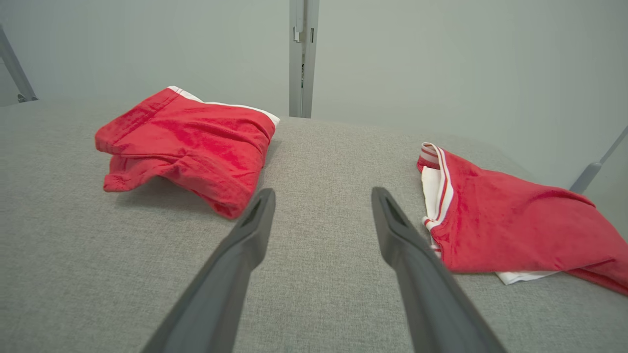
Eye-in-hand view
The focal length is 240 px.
In camera coordinates, the point at (163, 248) has a depth of 217 mm.
The point at (549, 292) appears at a camera distance of 212 mm.
The point at (343, 24) sits 599 mm from the camera.
The point at (440, 230) appears at a camera distance of 238 mm.
Looking through the camera, the point at (46, 241) is about 212 mm away.
Between the point at (553, 159) and the point at (322, 198), the nearer to the camera turns out to be the point at (322, 198).
